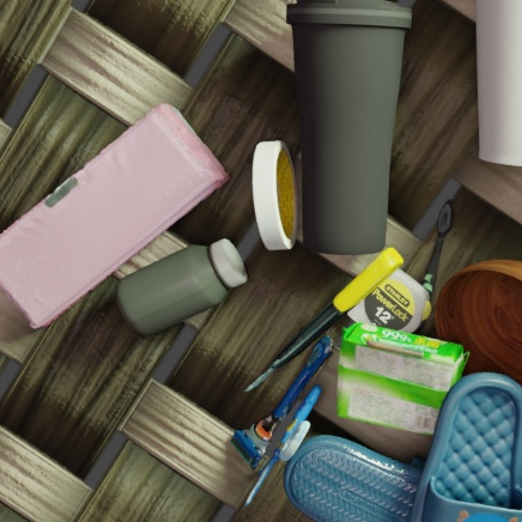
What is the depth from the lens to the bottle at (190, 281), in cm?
99.0
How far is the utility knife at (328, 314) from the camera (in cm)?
98.7
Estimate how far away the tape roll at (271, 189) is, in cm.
95.5
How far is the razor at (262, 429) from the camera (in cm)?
101.5
